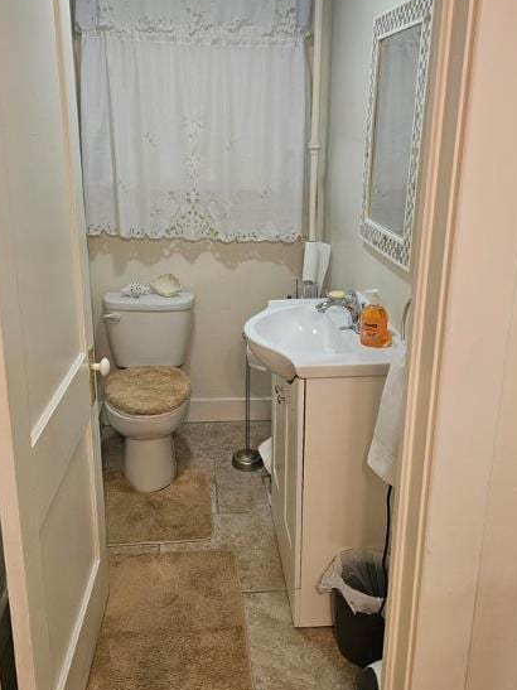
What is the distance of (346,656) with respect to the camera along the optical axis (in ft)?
6.23

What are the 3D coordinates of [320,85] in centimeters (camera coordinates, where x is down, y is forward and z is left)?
(-121, 278, -29)

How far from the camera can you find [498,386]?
3.15 ft

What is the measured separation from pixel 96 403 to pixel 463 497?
3.78ft

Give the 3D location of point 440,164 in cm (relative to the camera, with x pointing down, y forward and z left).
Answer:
(-27, 89, -27)

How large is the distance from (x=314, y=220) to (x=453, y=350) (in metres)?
2.07

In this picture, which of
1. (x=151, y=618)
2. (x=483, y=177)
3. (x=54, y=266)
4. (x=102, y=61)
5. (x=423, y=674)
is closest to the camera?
(x=483, y=177)

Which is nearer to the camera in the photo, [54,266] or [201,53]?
[54,266]

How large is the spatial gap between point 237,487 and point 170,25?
6.79 ft

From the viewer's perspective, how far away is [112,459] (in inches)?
117

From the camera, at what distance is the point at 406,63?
1.79 meters

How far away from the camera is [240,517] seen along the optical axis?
2.58 m

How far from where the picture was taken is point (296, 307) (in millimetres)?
2300

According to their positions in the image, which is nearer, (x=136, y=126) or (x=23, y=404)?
(x=23, y=404)

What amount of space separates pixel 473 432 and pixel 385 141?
4.29 feet

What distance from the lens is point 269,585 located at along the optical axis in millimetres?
2207

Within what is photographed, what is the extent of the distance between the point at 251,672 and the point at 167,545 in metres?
0.66

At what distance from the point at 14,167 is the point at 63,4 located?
23.9 inches

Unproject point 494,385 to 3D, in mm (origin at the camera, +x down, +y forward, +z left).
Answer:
(61, 959, -366)

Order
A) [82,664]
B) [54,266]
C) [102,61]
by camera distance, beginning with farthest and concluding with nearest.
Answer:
[102,61] > [82,664] > [54,266]

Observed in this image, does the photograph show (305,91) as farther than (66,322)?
Yes

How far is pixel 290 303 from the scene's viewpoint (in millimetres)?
2344

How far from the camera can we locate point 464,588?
1.09 m
